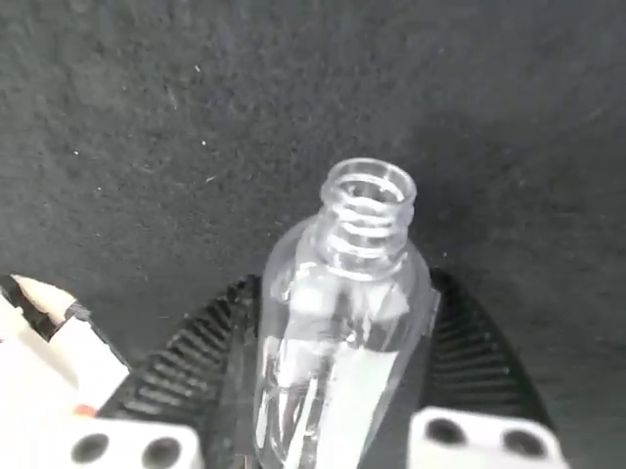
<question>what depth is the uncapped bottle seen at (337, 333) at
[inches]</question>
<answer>4.7</answer>
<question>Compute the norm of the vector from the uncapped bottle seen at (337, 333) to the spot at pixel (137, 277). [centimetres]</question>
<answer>11.4</answer>
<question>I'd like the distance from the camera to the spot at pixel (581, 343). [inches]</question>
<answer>5.7</answer>
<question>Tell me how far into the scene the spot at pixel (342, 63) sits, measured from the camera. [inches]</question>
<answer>4.5</answer>
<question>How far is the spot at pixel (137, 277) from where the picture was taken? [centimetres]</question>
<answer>19.7</answer>
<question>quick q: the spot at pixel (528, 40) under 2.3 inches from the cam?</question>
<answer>nope</answer>
